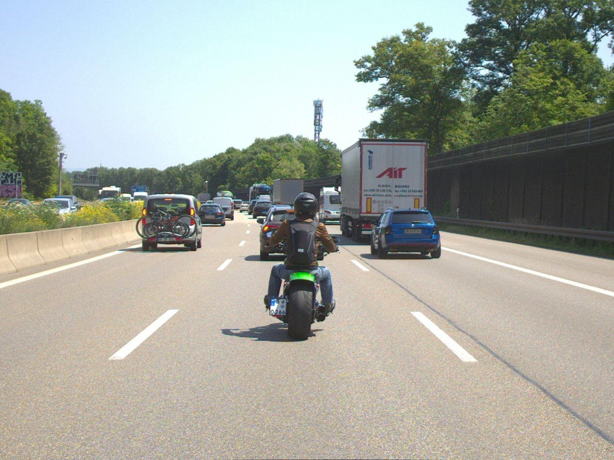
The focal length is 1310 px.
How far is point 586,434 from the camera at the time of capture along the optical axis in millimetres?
8765

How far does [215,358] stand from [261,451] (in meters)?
4.94

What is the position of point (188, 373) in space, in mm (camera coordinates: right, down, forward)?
(-1064, 1283, 11871)

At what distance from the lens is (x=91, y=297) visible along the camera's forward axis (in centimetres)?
2122

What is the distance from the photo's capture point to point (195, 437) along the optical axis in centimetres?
860

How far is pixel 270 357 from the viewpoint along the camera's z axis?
42.8 feet

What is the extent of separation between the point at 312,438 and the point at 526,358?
4951mm

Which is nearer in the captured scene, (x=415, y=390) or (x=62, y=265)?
(x=415, y=390)

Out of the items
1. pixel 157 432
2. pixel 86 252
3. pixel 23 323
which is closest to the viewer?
pixel 157 432

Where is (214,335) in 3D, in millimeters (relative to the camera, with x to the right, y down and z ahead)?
(-1060, 1213, 15139)

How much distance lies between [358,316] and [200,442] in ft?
32.4

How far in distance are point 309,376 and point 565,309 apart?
838 cm

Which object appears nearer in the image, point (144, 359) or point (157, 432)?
point (157, 432)

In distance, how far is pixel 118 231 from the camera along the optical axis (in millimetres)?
44562

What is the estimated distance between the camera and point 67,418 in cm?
925

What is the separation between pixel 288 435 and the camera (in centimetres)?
865

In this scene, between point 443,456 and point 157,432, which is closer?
point 443,456

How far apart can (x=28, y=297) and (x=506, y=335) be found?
29.1 feet

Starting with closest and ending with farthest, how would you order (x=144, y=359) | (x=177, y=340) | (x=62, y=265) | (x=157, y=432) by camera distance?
(x=157, y=432)
(x=144, y=359)
(x=177, y=340)
(x=62, y=265)

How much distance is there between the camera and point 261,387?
10927 millimetres

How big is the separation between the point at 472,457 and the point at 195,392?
3463 mm

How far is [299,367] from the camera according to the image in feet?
40.3

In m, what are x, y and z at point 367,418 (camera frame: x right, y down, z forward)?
(0.44, 1.36, 9.53)
